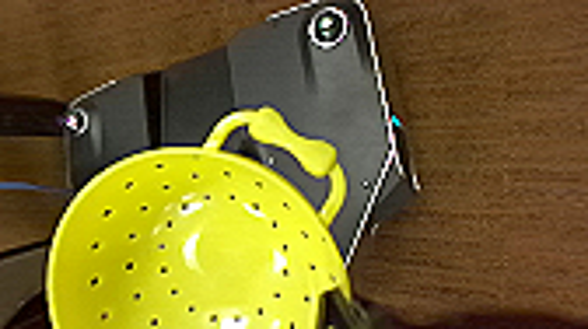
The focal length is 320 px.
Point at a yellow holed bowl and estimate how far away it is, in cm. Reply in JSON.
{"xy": [173, 208], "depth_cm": 15.6}
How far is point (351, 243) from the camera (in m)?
0.420
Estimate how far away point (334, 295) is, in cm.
12.8
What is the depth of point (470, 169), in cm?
60.8
